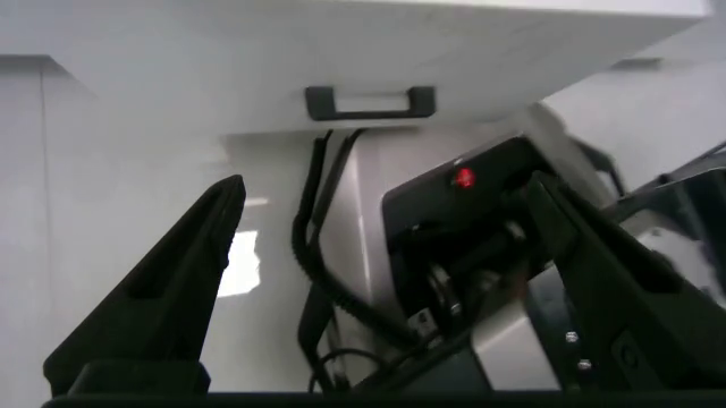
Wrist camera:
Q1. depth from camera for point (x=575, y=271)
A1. about 0.102 m

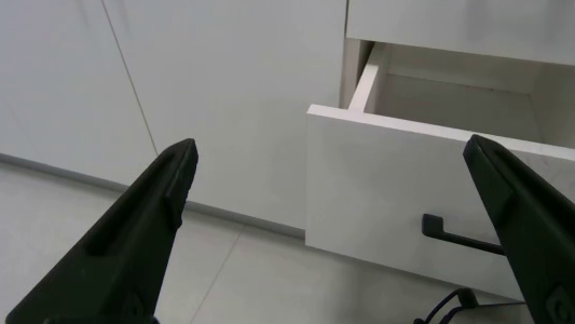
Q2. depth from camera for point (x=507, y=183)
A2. about 0.099 m

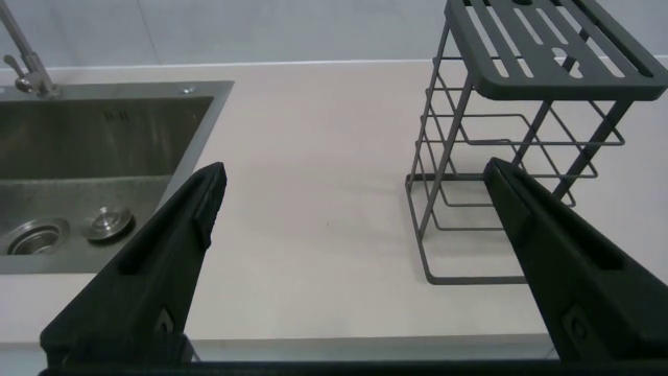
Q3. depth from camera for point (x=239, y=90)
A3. about 0.602 m

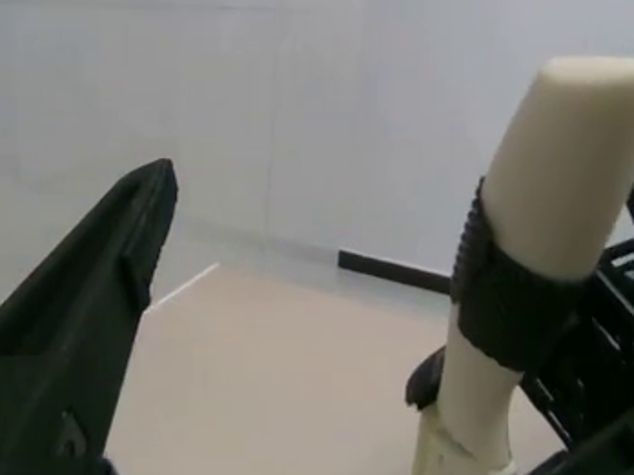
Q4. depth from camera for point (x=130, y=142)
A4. about 0.705 m

